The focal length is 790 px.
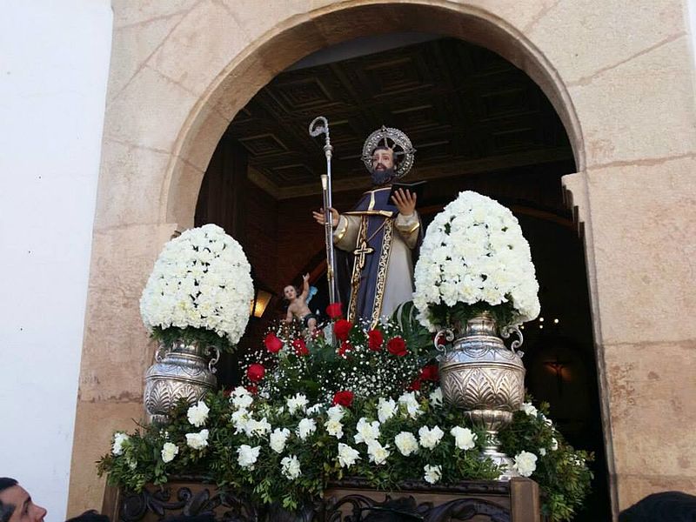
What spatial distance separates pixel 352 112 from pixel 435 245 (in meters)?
4.60

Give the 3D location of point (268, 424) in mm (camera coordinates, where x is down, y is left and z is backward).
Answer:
(697, 340, -3354)

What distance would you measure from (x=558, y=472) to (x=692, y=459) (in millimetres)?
670

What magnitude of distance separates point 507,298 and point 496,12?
6.64ft

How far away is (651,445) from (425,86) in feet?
15.0

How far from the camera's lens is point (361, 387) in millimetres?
3619

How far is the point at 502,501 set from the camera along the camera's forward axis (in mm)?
2863

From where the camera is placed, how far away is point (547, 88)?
4.38m

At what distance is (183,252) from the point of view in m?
3.98

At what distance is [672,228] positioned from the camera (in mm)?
3748

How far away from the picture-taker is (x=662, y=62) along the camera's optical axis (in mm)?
4059

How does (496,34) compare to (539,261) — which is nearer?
(496,34)

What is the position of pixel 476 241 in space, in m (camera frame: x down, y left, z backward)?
(-0.08, -0.54, -3.29)

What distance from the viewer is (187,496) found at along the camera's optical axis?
342 cm

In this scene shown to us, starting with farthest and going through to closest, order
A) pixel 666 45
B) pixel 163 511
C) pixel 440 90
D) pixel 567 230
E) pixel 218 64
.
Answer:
1. pixel 567 230
2. pixel 440 90
3. pixel 218 64
4. pixel 666 45
5. pixel 163 511

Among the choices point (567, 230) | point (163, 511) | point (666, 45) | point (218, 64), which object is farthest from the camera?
point (567, 230)

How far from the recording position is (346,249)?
487 cm

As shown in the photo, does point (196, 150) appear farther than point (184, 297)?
Yes

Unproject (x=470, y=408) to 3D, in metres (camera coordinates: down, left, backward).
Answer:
(0.58, -0.48, -3.08)

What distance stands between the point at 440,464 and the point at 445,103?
5175mm

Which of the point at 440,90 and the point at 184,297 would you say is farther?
the point at 440,90

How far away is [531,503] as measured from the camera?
2797mm

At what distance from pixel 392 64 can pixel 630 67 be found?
3132 millimetres
